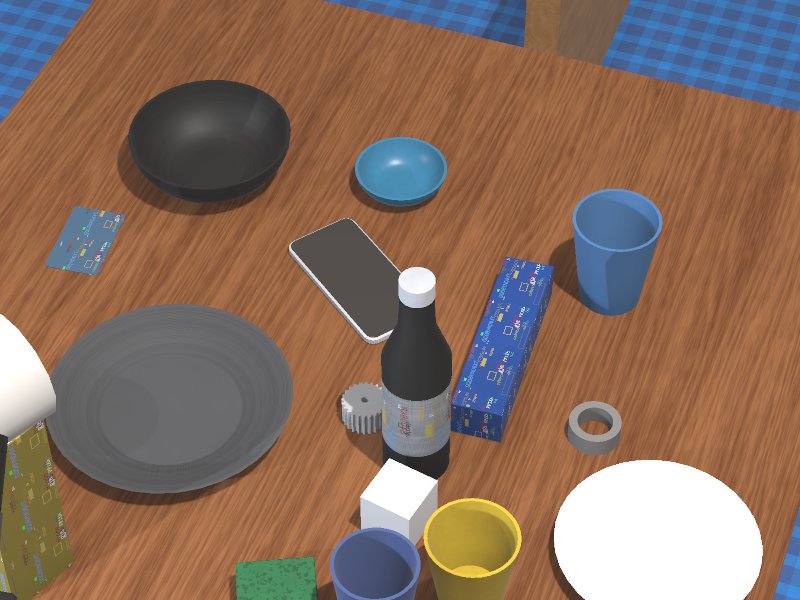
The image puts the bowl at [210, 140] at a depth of 2.05 m.
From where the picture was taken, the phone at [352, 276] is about 1.92 m away.
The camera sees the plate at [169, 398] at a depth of 1.82 m.
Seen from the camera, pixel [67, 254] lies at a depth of 1.95 m.
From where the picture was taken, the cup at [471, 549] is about 1.68 m away.
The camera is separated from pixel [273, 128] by 2.03 m.
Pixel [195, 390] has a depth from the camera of 1.83 m.
